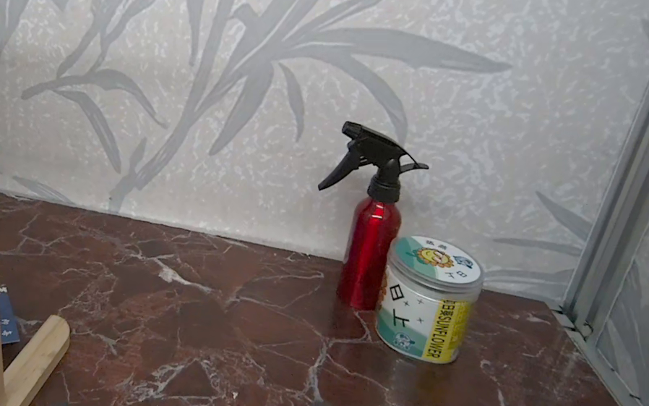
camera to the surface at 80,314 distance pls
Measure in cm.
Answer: 45.3 centimeters
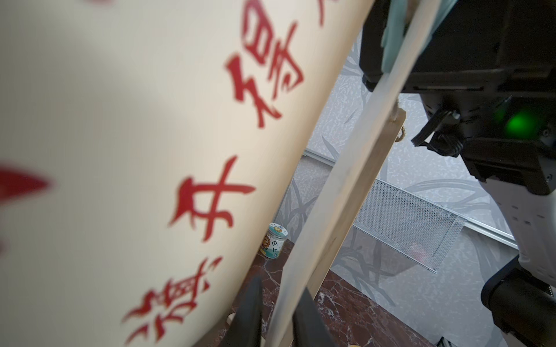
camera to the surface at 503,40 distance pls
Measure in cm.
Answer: 8.8 centimeters
